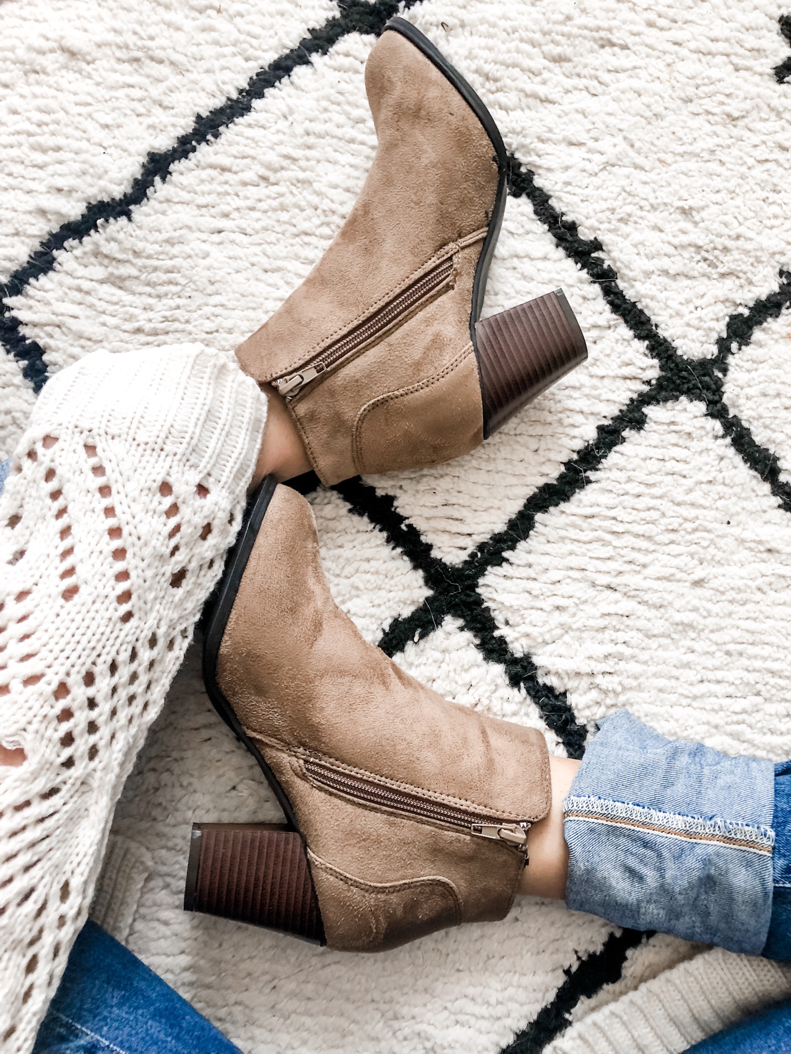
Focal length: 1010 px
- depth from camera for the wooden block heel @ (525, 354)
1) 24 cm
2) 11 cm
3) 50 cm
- 3
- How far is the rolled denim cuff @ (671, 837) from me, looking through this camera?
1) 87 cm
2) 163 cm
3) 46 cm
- 3
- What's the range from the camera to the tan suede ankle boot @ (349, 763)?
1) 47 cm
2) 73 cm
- 1
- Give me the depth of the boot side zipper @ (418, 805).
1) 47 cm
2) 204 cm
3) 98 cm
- 1
